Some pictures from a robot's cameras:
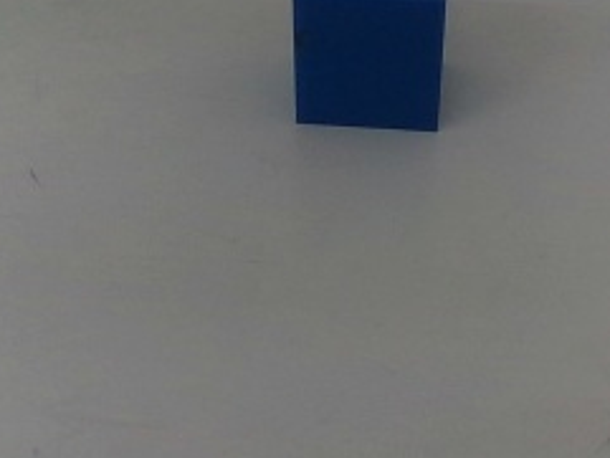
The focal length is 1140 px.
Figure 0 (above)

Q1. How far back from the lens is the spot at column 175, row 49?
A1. Around 0.465 m.

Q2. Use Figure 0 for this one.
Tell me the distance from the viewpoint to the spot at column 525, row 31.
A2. The spot at column 525, row 31 sits about 0.480 m away.

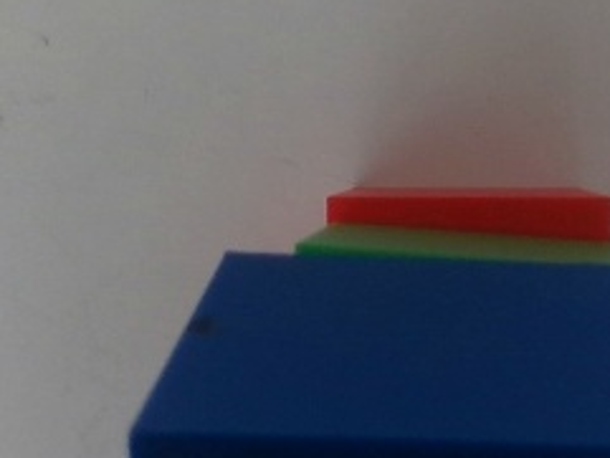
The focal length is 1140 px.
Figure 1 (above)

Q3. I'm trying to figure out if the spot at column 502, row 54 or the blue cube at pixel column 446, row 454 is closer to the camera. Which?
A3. The blue cube at pixel column 446, row 454, by the look of it.

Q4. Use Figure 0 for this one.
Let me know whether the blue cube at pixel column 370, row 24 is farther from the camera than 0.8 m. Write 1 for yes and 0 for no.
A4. 0

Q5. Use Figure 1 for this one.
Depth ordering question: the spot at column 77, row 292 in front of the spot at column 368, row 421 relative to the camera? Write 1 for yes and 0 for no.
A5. 0

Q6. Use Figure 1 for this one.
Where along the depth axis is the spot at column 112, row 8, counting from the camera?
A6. The camera is 0.246 m from the spot at column 112, row 8.

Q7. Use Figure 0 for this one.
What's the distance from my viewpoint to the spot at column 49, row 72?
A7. Roughly 0.449 m from the viewpoint.

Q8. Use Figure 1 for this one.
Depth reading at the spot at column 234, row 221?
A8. The camera is 0.246 m from the spot at column 234, row 221.

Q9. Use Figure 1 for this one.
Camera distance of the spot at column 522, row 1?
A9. Its depth is about 0.239 m.

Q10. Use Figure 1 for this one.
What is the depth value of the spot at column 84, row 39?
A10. Depth: 0.247 m.

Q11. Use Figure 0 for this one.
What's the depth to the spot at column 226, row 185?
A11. Around 0.391 m.

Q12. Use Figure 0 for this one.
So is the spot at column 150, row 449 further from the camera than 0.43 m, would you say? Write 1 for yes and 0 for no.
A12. 0

